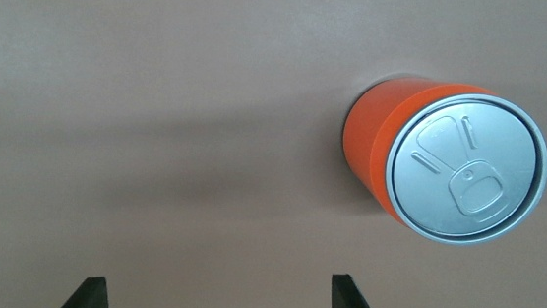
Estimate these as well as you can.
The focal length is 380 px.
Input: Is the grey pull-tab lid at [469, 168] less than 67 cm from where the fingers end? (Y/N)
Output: Y
